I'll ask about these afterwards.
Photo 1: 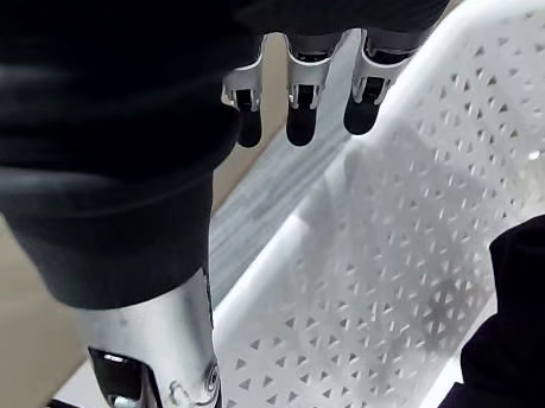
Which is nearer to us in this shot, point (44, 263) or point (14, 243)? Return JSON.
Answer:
{"value": "point (44, 263)"}
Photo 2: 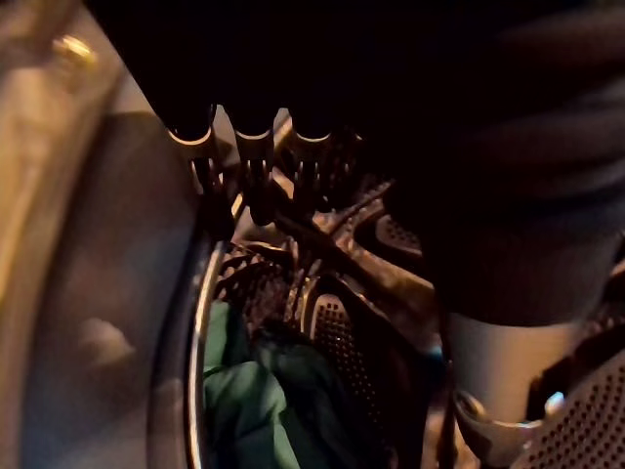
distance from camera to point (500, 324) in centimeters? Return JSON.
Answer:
{"value_cm": 11.9}
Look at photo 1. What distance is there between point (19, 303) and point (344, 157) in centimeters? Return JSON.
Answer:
{"value_cm": 16.1}
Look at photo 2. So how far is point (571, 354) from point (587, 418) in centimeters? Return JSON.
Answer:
{"value_cm": 2.3}
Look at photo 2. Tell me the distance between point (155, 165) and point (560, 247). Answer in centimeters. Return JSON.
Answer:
{"value_cm": 18.8}
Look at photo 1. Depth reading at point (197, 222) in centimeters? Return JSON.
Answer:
{"value_cm": 6.1}
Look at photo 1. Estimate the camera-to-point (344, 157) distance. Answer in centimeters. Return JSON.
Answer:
{"value_cm": 16.6}
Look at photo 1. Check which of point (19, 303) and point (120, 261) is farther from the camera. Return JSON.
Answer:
{"value": "point (19, 303)"}
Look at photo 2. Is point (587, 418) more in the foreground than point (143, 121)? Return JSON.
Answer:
{"value": true}
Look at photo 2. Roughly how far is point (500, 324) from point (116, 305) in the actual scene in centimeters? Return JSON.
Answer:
{"value_cm": 18.1}
